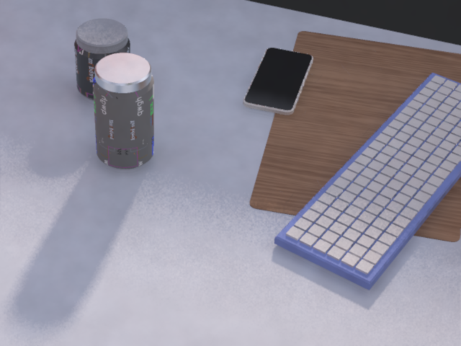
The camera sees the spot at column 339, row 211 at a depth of 4.2 feet.
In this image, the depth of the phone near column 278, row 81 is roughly 5.0 feet.
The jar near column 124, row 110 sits 4.2 feet from the camera.
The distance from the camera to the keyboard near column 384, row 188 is 4.4 feet.
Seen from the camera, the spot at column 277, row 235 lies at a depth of 4.1 feet.
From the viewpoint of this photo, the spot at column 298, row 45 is 5.3 feet away.
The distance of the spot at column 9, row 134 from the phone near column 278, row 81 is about 1.3 feet.
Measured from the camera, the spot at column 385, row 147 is 4.6 feet away.
